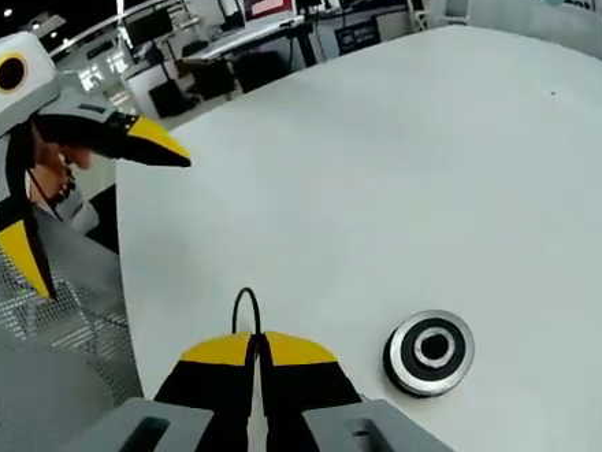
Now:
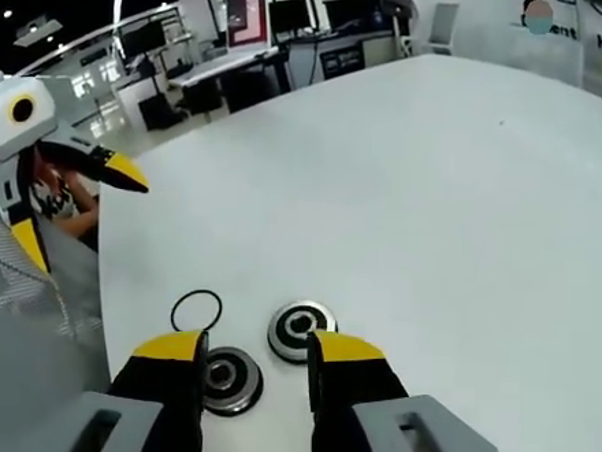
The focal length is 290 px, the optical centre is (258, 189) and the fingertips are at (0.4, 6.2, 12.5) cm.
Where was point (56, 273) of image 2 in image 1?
[63, 284]
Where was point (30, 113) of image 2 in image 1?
[21, 77]
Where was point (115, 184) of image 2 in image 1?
[143, 159]
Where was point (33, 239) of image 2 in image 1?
[26, 247]
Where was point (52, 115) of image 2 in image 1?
[51, 79]
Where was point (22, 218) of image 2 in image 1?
[12, 221]
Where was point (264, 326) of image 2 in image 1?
[379, 347]
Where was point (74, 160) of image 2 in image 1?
[85, 134]
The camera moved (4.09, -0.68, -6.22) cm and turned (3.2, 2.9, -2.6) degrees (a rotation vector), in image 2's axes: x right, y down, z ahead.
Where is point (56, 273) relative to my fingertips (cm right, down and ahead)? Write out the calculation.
In image 1: (63, 284)
Lens distortion: too large to triangulate
Depth ≈ 24.9 cm
Right of the camera ≈ -21.7 cm
Down from the camera ≈ 9.0 cm
From the fingertips = (right, down, depth) - fingertips = (-21.7, 9.0, 24.9) - (0.4, 6.2, 12.5) = (-22.1, 2.8, 12.4) cm
Is that point where the fingertips would close? no
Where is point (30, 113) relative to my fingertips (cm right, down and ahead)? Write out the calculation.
In image 1: (21, 77)
Lens distortion: too large to triangulate
Depth ≈ 20.1 cm
Right of the camera ≈ -21.1 cm
Down from the camera ≈ -7.1 cm
From the fingertips = (right, down, depth) - fingertips = (-21.1, -7.1, 20.1) - (0.4, 6.2, 12.5) = (-21.5, -13.3, 7.6) cm
Is that point where the fingertips would close? no
